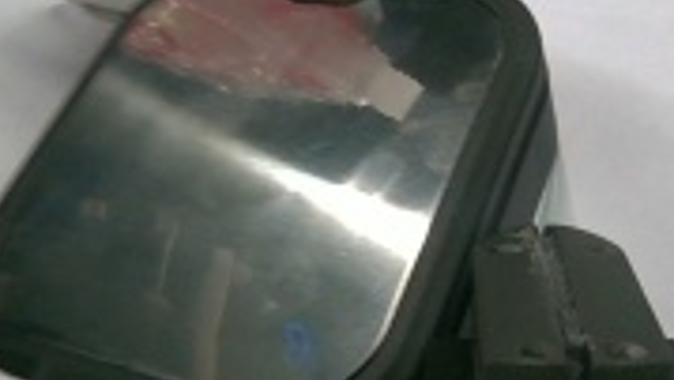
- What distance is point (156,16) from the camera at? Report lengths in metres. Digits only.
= 0.139
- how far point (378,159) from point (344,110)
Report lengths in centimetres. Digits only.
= 1.0
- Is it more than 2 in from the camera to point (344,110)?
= Yes
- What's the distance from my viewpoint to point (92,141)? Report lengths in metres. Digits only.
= 0.129
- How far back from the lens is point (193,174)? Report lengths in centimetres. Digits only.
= 12.2
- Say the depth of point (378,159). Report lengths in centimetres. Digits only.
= 11.6
